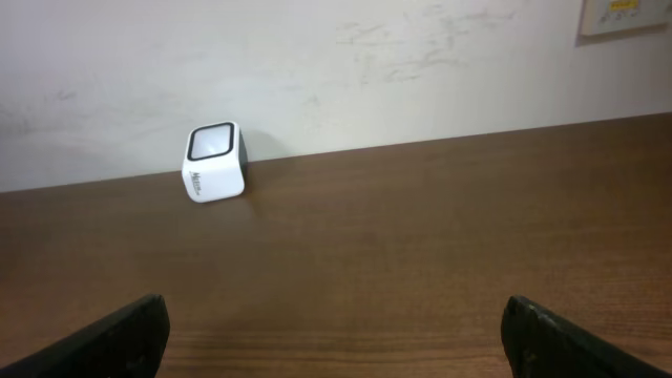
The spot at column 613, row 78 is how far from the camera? about 0.548m
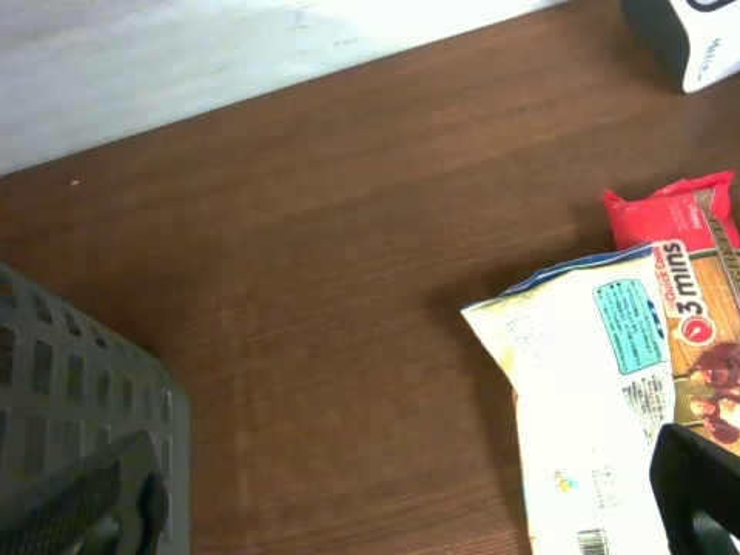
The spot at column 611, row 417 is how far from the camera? about 0.298m
